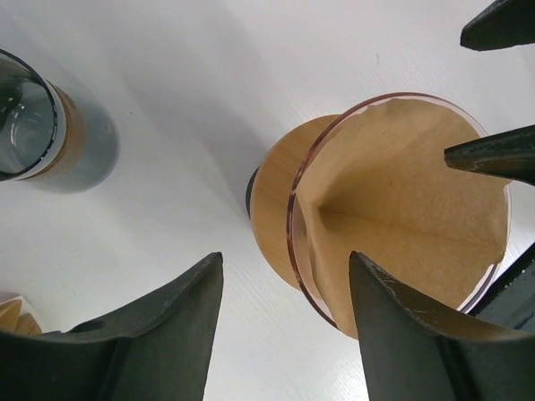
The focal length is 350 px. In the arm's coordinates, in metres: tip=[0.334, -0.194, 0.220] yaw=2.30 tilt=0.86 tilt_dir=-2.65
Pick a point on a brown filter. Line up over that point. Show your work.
Brown filter: at (379, 194)
Going straight down, the gripper lands at: (285, 259)
Offset right in the picture ≈ 0.070 m
Offset up in the picture ≈ 0.027 m
Picture right, in the arm's axes = (cos(yaw), sin(yaw)) = (cos(2.30), sin(2.30)) = (-0.666, 0.746)
Picture up, in the arm's axes = (-sin(yaw), cos(yaw)) = (-0.746, -0.666)
Move = offset right × picture right + offset up × picture up = 0.070 × (-0.666, 0.746) + 0.027 × (-0.746, -0.666) = (-0.067, 0.034) m
Target = tip + move = (0.334, -0.194) + (-0.067, 0.034) = (0.267, -0.160) m
Length of the move = √((-0.067)² + 0.034²) = 0.075 m
Lined up before the move (within 0.02 m)? 0.075 ≥ 0.02, so no
